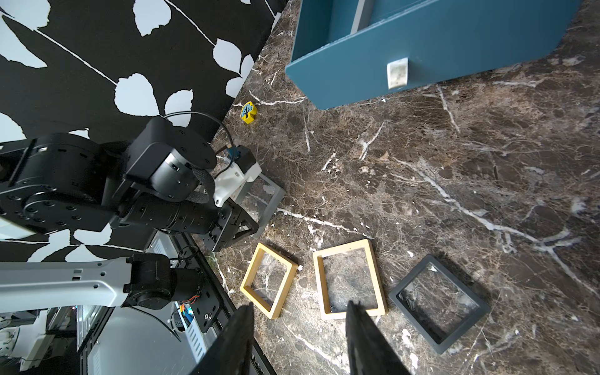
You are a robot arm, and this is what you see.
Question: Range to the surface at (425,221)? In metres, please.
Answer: 0.279 metres

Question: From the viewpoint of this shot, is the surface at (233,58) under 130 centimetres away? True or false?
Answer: true

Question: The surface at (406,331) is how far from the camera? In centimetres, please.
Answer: 25.5 centimetres

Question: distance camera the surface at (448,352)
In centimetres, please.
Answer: 23.0 centimetres

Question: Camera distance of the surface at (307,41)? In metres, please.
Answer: 0.218 metres

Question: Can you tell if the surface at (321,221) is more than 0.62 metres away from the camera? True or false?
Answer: false

